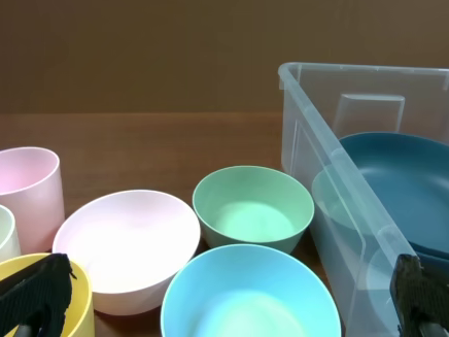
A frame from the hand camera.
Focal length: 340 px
left/right distance from the fingertips to the blue bowl near (x=245, y=292)
Measure in cm.
=> right: 1.0
fingertips to the green bowl near (x=254, y=208), forward component along the approach axis only in cm?
=> 24.4
What distance separates the blue bowl near (x=245, y=292) from the camera in cm?
=> 27.8
The green bowl near (x=254, y=208), relative to the gripper: left side or right side?
=> right
